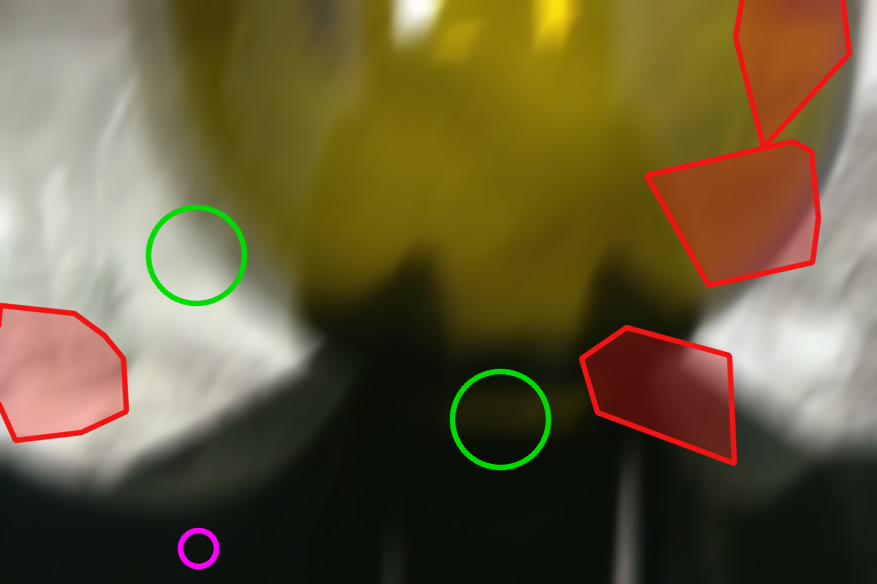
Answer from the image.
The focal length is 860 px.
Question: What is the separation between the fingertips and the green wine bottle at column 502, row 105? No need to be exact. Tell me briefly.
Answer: 76 millimeters.

